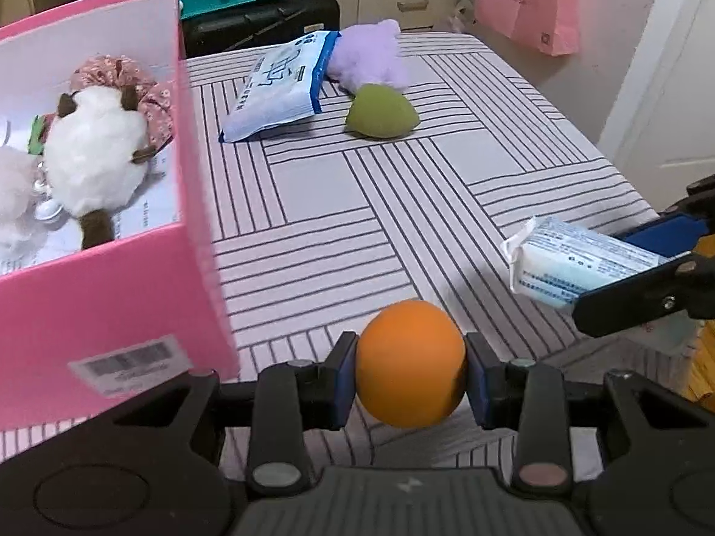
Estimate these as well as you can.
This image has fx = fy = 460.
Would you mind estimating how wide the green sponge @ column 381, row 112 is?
It's about 0.052 metres across.
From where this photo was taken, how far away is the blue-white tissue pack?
About 0.310 metres.
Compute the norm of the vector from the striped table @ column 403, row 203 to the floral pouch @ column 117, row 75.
0.237 metres
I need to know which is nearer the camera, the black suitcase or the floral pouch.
The floral pouch is closest.
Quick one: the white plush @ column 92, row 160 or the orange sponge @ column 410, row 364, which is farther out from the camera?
That's the white plush.
